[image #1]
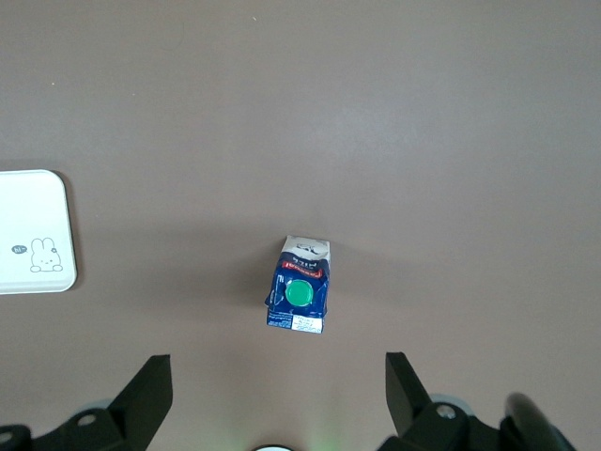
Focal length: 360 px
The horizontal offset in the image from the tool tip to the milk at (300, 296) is 0.011 meters right.
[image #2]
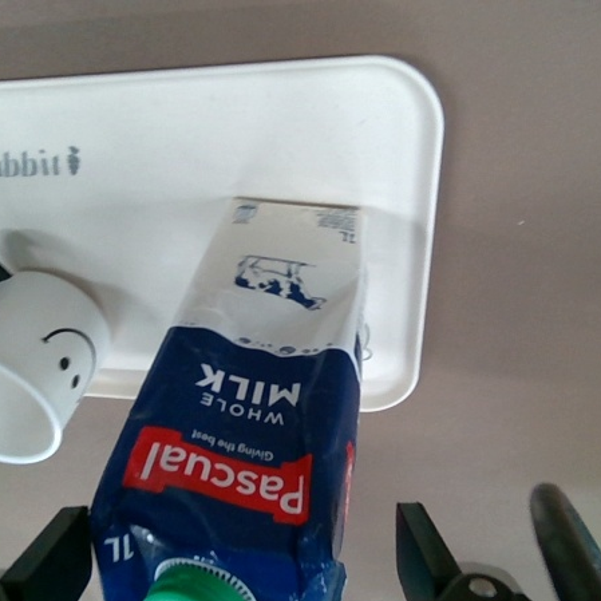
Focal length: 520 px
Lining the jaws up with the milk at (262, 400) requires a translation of 0.006 meters right and 0.033 meters up.
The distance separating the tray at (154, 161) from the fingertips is 0.192 meters.
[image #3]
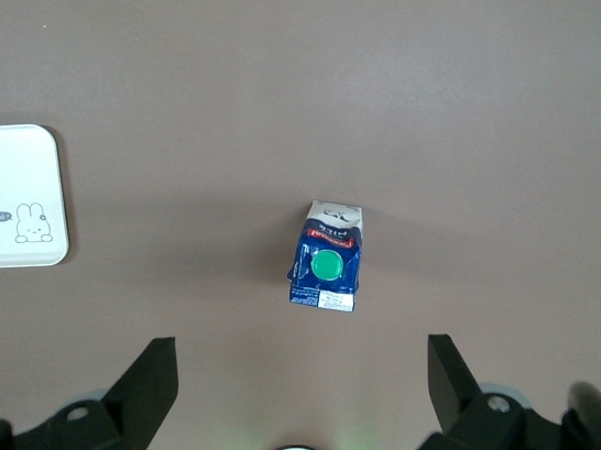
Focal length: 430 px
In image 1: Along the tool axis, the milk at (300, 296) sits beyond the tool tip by 0.276 meters.
